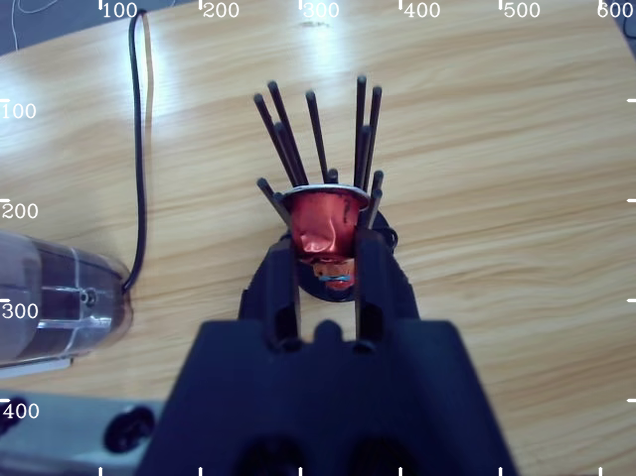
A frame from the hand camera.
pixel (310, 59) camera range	34.9cm
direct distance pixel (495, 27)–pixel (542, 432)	44.3cm
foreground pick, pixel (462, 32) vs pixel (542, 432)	pixel (542, 432)
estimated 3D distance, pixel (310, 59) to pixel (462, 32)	18.5cm
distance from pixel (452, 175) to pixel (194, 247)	28.4cm
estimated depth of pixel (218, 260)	30.6cm
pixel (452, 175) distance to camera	31.4cm
